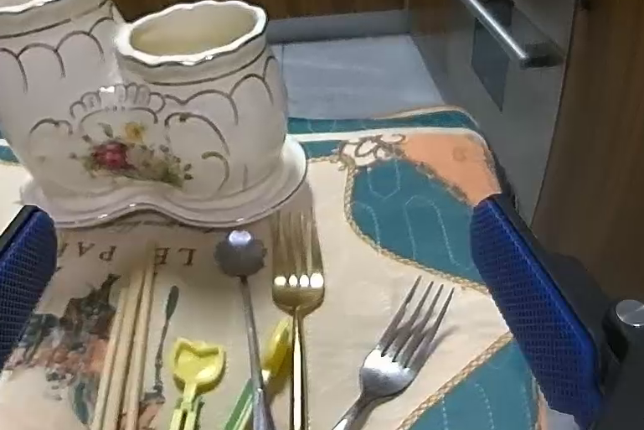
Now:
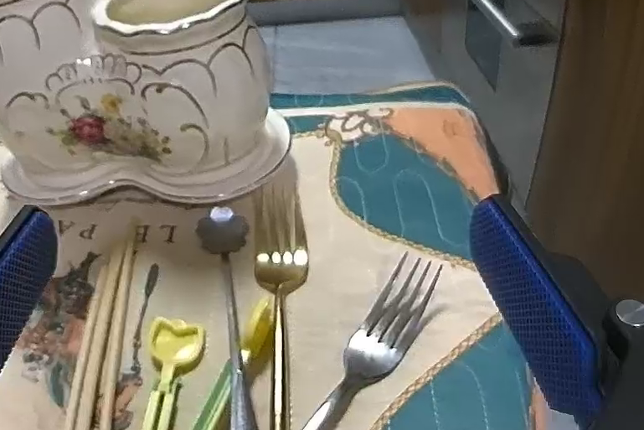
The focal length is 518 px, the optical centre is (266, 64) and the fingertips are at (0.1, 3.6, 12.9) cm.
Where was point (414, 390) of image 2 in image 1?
[426, 407]
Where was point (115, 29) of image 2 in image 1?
[139, 60]
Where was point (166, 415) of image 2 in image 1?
out of view
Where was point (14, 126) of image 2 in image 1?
[37, 151]
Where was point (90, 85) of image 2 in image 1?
[113, 113]
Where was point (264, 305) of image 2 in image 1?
[283, 326]
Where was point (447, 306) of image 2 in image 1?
[458, 327]
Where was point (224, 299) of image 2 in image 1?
[244, 320]
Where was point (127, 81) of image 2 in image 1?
[150, 110]
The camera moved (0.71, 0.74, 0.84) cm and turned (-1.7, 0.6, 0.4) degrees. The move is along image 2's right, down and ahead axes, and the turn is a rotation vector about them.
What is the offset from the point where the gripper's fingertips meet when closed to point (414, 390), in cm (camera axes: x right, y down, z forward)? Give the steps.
In image 1: (426, 407)
Lens distortion: too large to triangulate
Depth by eye ≈ 17.3 cm
Right of the camera ≈ 6.0 cm
Down from the camera ≈ 13.2 cm
Offset = (right, down, depth) - fingertips = (6.0, 13.2, 17.3) - (0.1, 3.6, 12.9) = (5.9, 9.6, 4.4) cm
Would the fingertips close on that exact spot? no
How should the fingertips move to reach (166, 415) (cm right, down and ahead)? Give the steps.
In image 1: out of view, so can't triangulate
Depth by eye ≈ 17.1 cm
Right of the camera ≈ -4.0 cm
Down from the camera ≈ 14.2 cm
Offset = (right, down, depth) - fingertips = (-4.0, 14.2, 17.1) - (0.1, 3.6, 12.9) = (-4.1, 10.6, 4.2) cm
Would the fingertips close on that exact spot? no
